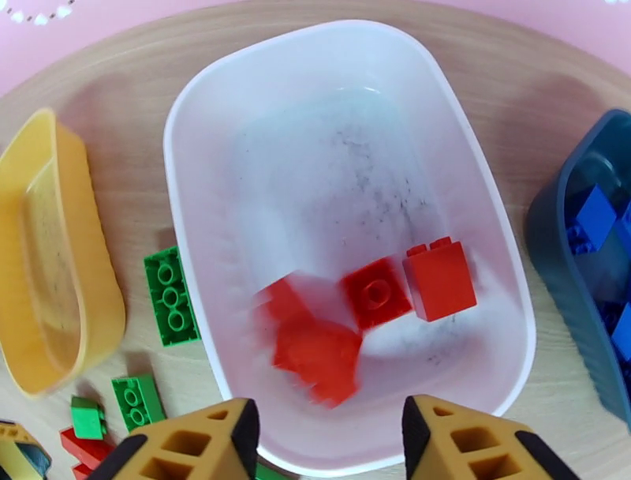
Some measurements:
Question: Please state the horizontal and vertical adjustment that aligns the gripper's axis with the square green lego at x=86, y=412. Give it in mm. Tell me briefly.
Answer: Shift 213 mm left and 136 mm down.

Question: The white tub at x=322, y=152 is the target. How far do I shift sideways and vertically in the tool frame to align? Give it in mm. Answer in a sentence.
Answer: It's 4 mm left and 41 mm up in the gripper's frame.

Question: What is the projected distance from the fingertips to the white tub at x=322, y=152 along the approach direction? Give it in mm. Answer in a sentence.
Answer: The approach-axis offset between the TCP and the white tub at x=322, y=152 is 170 mm.

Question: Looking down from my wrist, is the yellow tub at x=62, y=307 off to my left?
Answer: yes

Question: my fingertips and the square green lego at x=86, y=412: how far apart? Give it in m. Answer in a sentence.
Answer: The Euclidean distance from the gripper fingertips to the square green lego at x=86, y=412 is 0.259 m.

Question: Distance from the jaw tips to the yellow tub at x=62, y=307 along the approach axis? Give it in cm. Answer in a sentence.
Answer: Along the tool axis, the yellow tub at x=62, y=307 sits beyond the tool tip by 12.3 cm.

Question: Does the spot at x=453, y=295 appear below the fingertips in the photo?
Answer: No.

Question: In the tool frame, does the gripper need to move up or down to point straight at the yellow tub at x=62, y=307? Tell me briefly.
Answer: The gripper should go down.

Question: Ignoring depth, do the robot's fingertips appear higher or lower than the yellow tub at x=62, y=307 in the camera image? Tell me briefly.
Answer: In the camera image, the robot's fingertips appear lower than the yellow tub at x=62, y=307.

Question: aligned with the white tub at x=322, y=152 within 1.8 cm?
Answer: no

